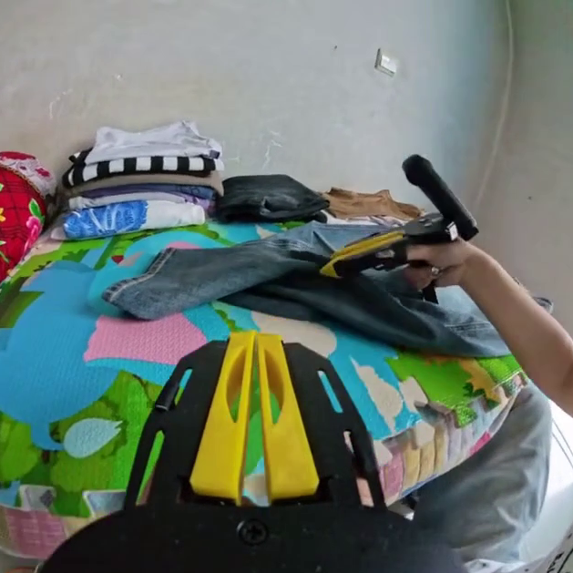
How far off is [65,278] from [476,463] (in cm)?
97.3

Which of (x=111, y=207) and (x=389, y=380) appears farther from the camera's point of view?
(x=111, y=207)

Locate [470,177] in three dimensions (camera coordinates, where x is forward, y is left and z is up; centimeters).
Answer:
(151.1, -131.2, 82.2)

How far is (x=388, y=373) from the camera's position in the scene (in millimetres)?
348

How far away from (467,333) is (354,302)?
0.825 ft

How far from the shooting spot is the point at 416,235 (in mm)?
299

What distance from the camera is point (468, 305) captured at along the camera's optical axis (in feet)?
1.62

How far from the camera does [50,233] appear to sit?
62.9 cm

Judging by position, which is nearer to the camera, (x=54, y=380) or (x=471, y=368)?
(x=54, y=380)

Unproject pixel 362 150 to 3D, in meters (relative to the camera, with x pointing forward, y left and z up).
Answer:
(1.182, -0.382, 0.684)

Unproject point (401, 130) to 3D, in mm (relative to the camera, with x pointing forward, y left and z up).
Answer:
(1178, -613, 840)

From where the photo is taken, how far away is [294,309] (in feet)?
1.43

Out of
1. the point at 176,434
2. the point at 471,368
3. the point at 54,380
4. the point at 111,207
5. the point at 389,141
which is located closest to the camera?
the point at 176,434

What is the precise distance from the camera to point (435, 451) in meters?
0.28

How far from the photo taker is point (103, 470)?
0.573 ft

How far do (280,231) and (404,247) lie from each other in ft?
1.74

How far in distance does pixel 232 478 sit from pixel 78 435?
0.28 metres

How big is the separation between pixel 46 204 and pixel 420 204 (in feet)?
6.19

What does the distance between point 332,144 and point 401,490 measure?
4.189 feet

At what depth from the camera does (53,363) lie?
0.26 m

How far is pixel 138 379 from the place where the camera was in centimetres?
27.7

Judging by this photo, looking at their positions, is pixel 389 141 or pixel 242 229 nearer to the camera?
pixel 242 229

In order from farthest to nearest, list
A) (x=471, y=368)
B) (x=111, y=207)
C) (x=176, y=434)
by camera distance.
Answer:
1. (x=111, y=207)
2. (x=471, y=368)
3. (x=176, y=434)
